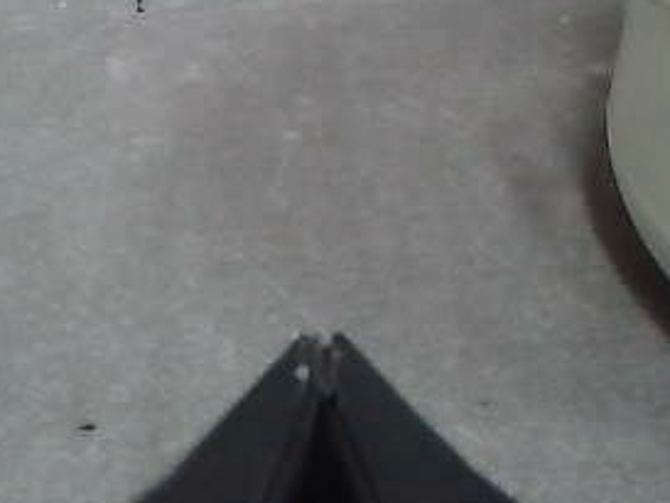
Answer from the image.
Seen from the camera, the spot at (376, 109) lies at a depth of 16in.
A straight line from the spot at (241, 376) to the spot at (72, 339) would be 2in long.
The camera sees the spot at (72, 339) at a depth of 12in.
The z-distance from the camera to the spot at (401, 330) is 12in.
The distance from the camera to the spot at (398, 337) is 12in.
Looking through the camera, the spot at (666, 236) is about 11in away.
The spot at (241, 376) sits 12in from the camera.
